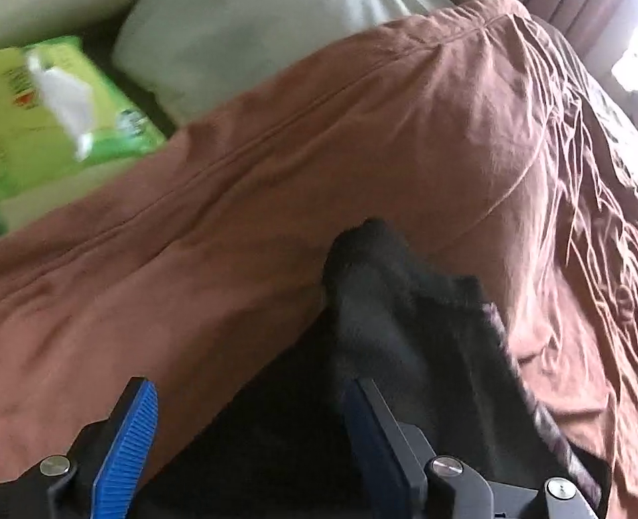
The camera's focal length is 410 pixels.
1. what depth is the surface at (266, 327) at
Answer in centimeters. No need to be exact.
Its depth is about 19 cm.
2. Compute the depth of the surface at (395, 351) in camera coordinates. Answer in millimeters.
171 mm or so.
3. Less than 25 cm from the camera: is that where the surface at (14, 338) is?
Yes.
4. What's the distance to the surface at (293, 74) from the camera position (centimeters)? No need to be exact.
It's about 22 cm away.
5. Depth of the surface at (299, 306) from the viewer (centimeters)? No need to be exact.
The surface at (299, 306) sits about 20 cm away.
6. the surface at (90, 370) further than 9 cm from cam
Yes.
